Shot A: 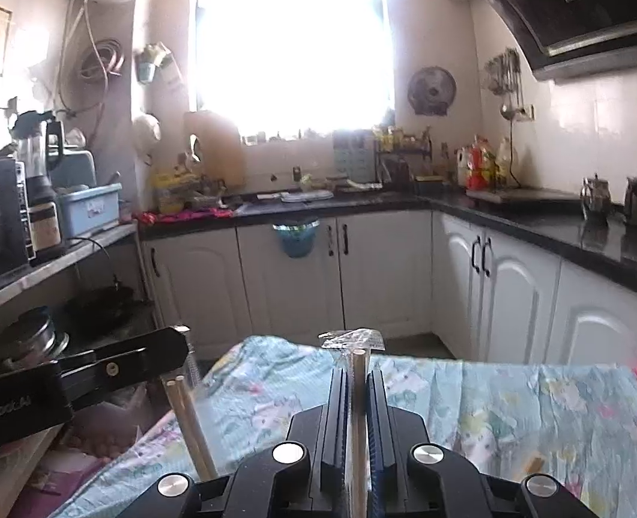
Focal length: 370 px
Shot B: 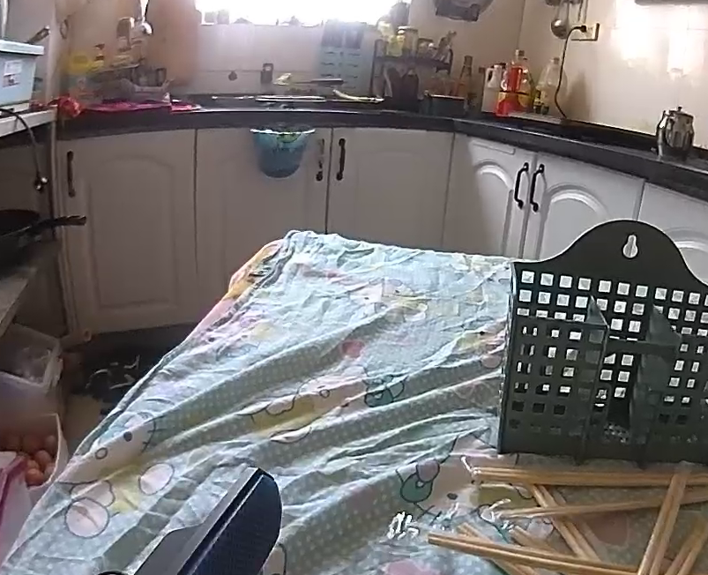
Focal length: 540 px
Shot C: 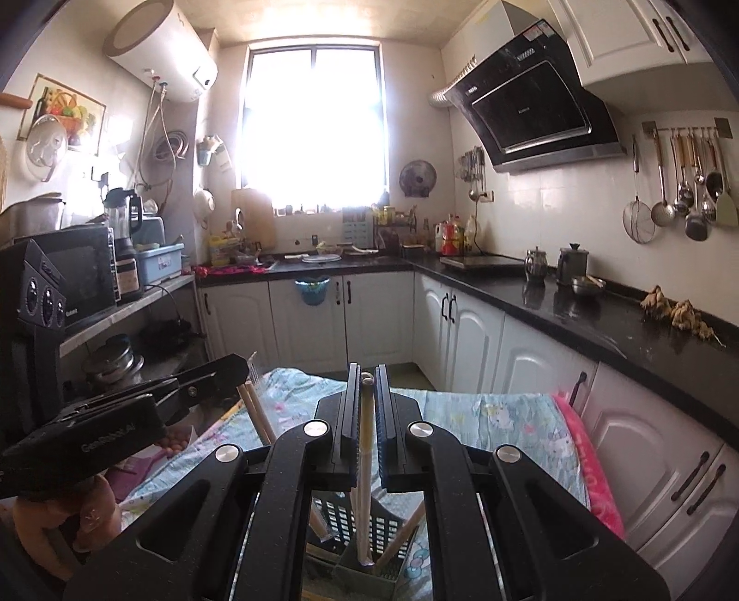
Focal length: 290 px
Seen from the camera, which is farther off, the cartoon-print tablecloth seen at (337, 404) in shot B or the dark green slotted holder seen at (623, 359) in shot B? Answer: The cartoon-print tablecloth
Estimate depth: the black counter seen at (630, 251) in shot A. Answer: 0.56 metres
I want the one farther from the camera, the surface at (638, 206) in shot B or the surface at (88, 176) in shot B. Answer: The surface at (88, 176) in shot B
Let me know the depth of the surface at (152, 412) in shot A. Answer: 1.18 metres
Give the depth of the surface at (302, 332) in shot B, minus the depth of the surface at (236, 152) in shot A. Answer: -1.39 metres
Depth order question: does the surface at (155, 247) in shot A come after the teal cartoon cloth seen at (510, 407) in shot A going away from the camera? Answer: Yes
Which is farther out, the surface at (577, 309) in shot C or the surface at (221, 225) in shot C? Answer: The surface at (221, 225) in shot C
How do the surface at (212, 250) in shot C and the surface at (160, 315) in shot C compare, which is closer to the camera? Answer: The surface at (160, 315) in shot C
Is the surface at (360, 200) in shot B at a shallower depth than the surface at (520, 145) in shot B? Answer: No
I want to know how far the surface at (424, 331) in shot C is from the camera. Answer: 1.56 metres
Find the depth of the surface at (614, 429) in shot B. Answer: 0.34 metres
